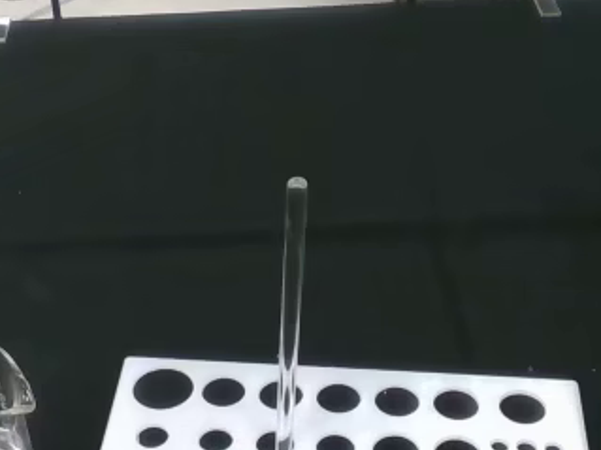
1. Work out how far the spot at pixel (x=117, y=426) is from the camera's viewpoint.
54.5 cm
2. Find the distance between the spot at pixel (x=193, y=174) and the camera.
86.1 cm
3. Estimate the extra distance from the camera to the spot at pixel (x=560, y=179) compared with the spot at pixel (x=49, y=407).
18.3 cm
4. For the spot at pixel (x=198, y=40) and the spot at pixel (x=336, y=181), whose distance to the camera is larger?
The spot at pixel (x=198, y=40)
